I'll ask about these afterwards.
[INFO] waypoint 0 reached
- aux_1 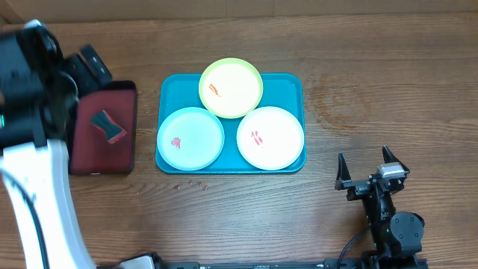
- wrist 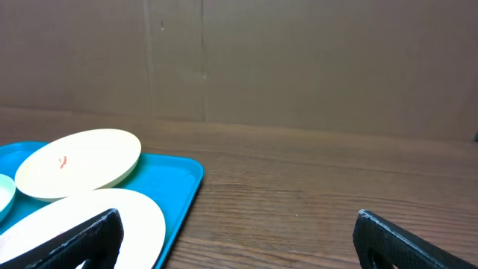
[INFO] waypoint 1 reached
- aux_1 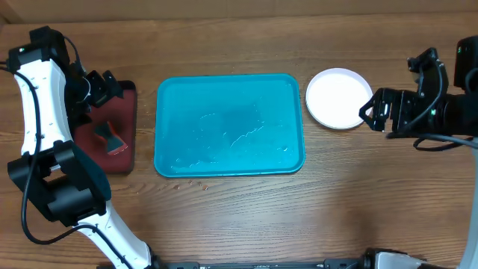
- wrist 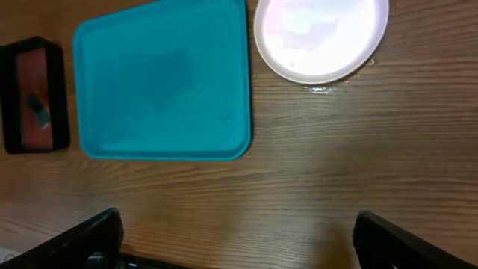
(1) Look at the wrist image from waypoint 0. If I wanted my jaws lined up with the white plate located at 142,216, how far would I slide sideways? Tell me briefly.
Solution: 12.7 centimetres left, approximately.
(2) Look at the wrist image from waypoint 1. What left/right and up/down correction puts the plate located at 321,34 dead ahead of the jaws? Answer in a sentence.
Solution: Correction is 12.6 centimetres right and 5.7 centimetres up.
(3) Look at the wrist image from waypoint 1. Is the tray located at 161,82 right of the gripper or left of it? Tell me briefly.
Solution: Left, no doubt.
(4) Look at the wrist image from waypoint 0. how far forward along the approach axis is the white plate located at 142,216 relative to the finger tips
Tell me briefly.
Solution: Looks like 17.4 centimetres.
